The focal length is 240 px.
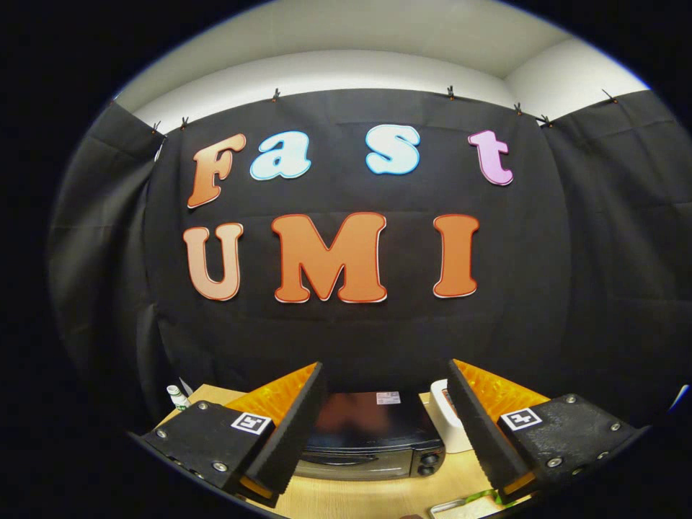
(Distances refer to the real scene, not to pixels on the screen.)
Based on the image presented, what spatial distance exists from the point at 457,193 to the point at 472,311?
44.4 cm

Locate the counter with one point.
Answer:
(362, 497)

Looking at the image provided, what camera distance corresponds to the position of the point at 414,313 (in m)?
0.673

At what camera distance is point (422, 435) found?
10.00 inches

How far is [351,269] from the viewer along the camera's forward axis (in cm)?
68.8

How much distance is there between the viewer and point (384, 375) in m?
0.675

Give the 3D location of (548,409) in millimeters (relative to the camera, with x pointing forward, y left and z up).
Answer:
(46, -75, -68)

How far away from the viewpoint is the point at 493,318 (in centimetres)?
65.1

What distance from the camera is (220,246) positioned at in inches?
29.36

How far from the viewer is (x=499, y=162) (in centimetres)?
68.3

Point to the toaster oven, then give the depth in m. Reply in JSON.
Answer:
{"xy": [369, 439], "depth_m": 0.263}

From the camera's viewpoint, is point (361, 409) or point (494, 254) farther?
point (494, 254)

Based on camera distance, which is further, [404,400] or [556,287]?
[556,287]

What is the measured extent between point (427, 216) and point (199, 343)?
1.016m

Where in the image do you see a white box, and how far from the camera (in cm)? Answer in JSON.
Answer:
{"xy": [451, 426], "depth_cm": 29.6}

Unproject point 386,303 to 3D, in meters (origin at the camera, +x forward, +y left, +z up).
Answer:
(0.681, -0.119, -0.148)

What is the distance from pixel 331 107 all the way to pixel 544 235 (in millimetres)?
997

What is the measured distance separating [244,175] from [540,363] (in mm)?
1401

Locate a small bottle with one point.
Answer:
(176, 397)

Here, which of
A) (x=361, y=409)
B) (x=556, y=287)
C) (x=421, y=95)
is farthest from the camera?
(x=421, y=95)

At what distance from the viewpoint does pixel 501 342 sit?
0.642 m
